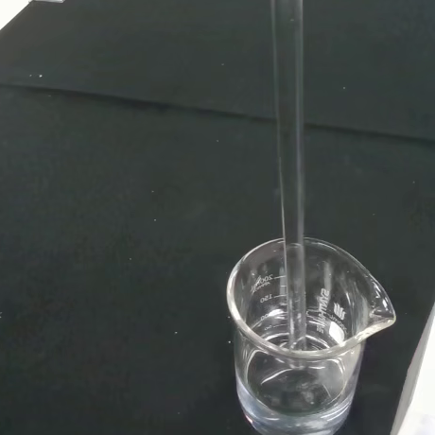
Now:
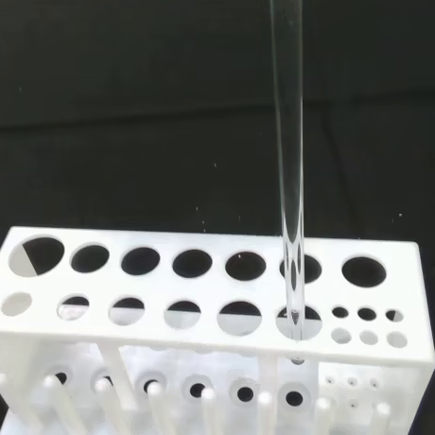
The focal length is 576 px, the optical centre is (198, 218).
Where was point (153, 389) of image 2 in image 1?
out of view
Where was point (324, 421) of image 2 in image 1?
out of view
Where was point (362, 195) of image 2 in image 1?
out of view
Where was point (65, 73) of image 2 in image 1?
[396, 83]
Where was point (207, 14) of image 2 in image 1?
out of view
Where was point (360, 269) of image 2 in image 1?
out of view
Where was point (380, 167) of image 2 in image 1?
out of view
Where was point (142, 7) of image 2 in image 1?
out of view
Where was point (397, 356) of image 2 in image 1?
out of view
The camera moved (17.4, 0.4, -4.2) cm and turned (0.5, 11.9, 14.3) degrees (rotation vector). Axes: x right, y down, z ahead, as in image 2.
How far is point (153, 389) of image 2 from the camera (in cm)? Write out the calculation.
In image 1: out of view, so can't triangulate
Depth by eye ~ 28.5 cm
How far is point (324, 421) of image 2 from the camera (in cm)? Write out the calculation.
In image 1: out of view, so can't triangulate
Depth by eye ~ 27.7 cm
